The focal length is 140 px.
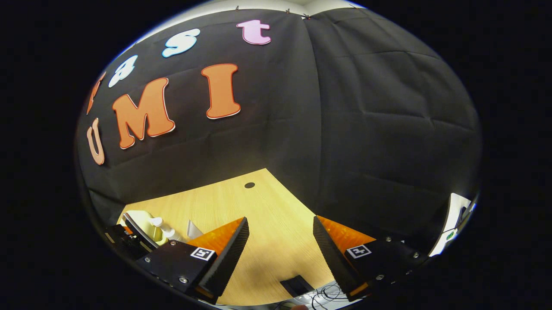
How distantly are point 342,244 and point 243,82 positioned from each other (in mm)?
763

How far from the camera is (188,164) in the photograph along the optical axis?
0.634 metres

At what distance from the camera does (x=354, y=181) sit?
27.60 inches

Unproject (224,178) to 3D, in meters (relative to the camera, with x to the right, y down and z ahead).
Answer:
(-0.310, 0.137, 0.786)

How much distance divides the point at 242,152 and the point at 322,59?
2.684ft

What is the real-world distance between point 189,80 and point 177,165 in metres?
0.498

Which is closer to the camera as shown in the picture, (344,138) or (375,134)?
(375,134)

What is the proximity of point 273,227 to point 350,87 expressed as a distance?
0.808 metres

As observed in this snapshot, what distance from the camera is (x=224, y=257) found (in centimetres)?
6.8

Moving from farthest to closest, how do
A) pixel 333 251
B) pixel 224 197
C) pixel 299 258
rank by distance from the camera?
1. pixel 224 197
2. pixel 299 258
3. pixel 333 251

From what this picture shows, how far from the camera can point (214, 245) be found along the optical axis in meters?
0.081

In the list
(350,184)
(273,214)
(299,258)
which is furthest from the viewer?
(350,184)

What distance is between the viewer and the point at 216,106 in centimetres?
58.5

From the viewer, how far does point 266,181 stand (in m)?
0.735

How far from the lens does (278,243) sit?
13.72 inches

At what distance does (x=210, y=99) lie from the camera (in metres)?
0.554

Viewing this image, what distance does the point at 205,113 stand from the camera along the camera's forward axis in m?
0.574

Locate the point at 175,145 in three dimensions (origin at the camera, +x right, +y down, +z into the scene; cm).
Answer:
(-49.9, -7.7, 55.6)

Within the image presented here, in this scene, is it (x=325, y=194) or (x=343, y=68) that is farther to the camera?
(x=325, y=194)

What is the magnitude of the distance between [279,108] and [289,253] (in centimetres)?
76.4

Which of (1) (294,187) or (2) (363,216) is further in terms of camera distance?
(1) (294,187)

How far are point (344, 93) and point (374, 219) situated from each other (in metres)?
0.859

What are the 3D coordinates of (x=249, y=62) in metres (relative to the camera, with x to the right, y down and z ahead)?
(-0.139, -0.574, 0.550)
